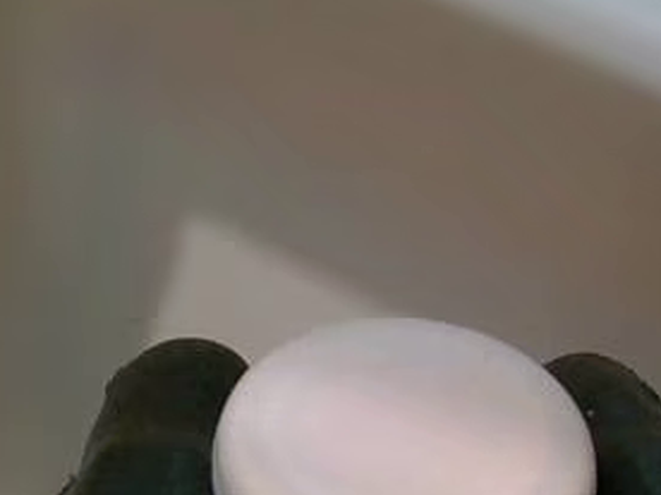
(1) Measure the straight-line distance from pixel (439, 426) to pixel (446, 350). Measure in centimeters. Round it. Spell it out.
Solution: one centimetre
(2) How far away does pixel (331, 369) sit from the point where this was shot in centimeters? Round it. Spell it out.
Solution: eight centimetres
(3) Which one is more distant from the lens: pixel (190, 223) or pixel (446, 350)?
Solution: pixel (190, 223)
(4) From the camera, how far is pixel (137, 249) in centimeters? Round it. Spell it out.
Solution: twenty-two centimetres
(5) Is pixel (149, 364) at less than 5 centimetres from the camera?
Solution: no
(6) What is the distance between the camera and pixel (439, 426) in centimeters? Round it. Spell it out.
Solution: seven centimetres
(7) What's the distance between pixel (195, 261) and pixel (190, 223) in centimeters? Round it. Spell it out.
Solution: one centimetre
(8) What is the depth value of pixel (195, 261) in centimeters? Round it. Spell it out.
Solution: twenty-one centimetres
